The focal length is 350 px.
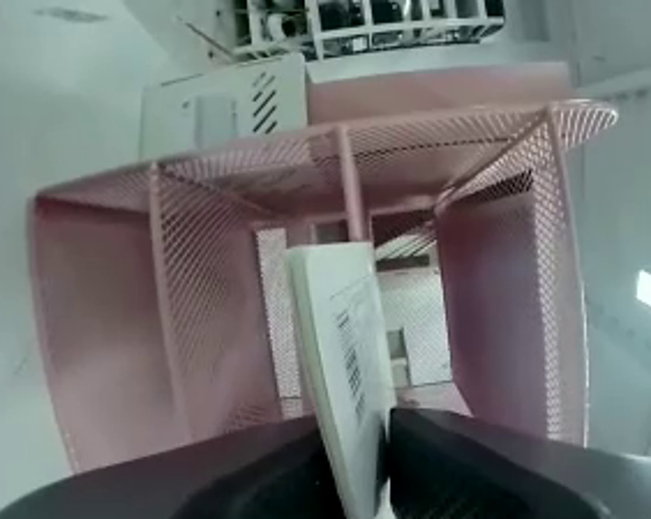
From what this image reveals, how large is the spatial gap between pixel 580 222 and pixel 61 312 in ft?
12.31

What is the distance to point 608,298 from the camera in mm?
2491

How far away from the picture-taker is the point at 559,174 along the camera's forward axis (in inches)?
4.39

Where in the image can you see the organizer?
(195, 298)

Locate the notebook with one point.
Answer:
(342, 331)

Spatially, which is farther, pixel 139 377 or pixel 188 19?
pixel 188 19

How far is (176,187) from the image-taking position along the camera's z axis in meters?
0.15

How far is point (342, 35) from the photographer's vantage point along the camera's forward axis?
2229mm

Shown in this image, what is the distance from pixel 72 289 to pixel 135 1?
1721 millimetres

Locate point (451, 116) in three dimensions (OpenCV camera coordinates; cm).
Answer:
(4.5, -5.3, 11.5)

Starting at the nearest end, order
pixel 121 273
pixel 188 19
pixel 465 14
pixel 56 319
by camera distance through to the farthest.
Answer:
pixel 56 319 → pixel 121 273 → pixel 188 19 → pixel 465 14

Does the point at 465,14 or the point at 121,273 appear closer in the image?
the point at 121,273

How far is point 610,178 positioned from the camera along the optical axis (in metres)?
2.26

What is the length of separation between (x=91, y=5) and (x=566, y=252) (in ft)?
1.01

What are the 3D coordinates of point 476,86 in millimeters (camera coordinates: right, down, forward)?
(103, -121, 210)

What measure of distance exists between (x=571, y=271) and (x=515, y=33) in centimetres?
539.1

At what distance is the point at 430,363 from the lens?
4.74 metres

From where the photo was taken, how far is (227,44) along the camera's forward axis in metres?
2.20

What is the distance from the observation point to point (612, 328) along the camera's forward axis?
235.3cm
